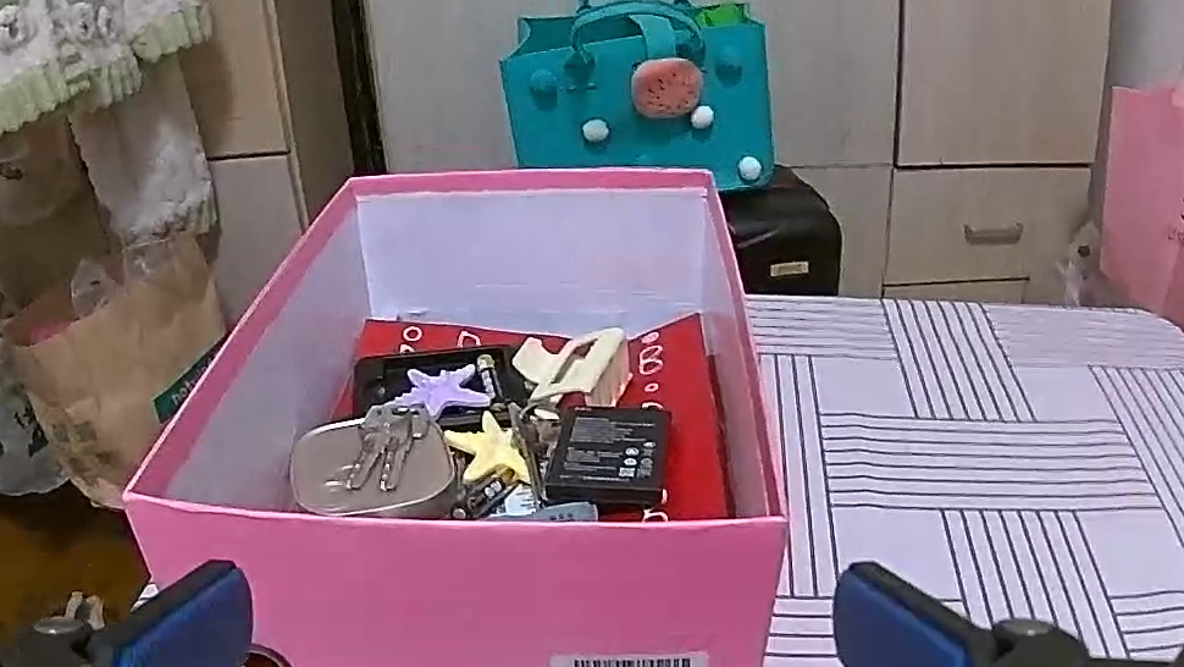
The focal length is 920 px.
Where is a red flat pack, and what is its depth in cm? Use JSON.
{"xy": [681, 362], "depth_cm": 47.5}
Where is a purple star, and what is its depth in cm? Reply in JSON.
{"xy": [446, 386], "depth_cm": 46.0}
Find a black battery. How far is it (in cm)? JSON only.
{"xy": [608, 456], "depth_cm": 39.4}
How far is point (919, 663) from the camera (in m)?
0.104
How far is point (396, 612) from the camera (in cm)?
27.1
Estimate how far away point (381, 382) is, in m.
0.474
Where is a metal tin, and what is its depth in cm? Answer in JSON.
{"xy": [377, 484], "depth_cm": 38.9}
